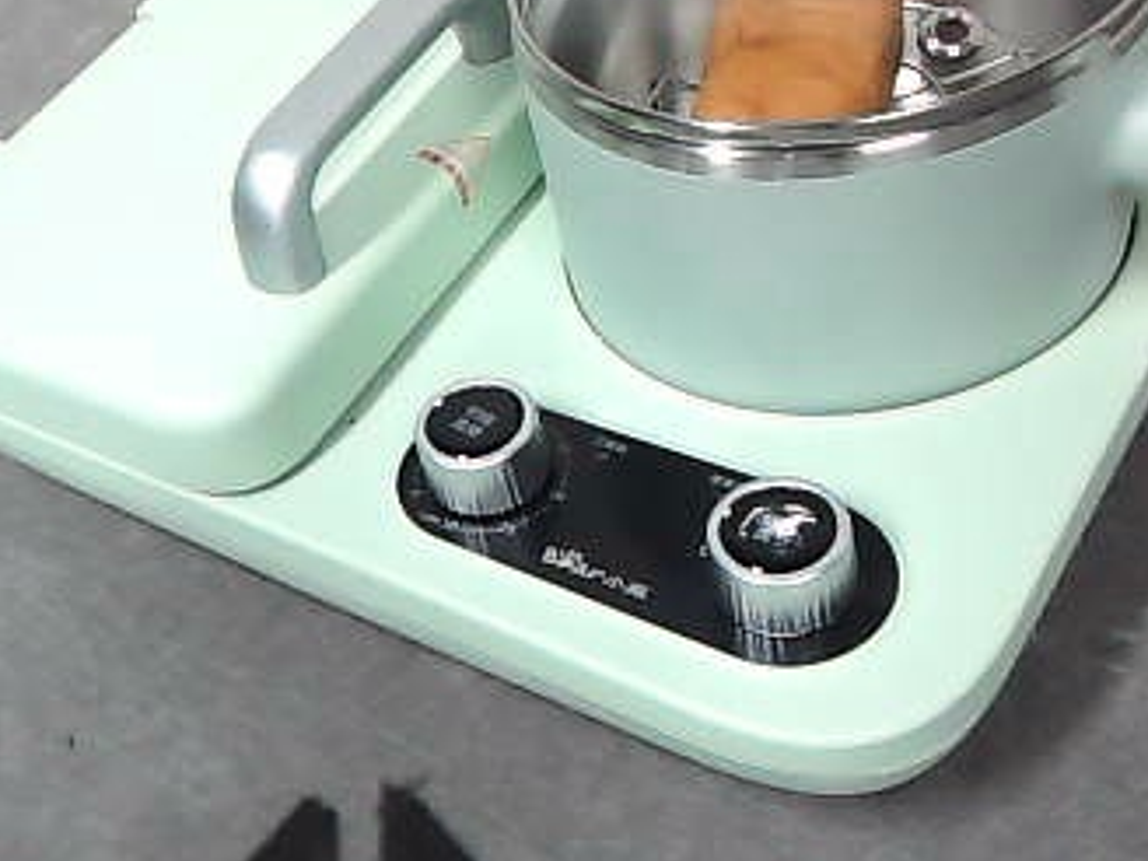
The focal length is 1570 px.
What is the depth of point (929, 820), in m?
0.39
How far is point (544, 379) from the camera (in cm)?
44.1
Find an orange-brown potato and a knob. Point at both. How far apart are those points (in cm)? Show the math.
Orange-brown potato: pixel (806, 29), depth ≈ 37.8 cm
Knob: pixel (785, 554), depth ≈ 36.2 cm
Difference in the image plane ≈ 12.5 cm
Depth difference = 37.8 - 36.2 = 1.6 cm
Straight-line distance = sqrt(difference in the image plane^2 + depth difference^2) = sqrt(12.5^2 + 1.6^2) = 12.6 cm
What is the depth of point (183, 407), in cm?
42.8
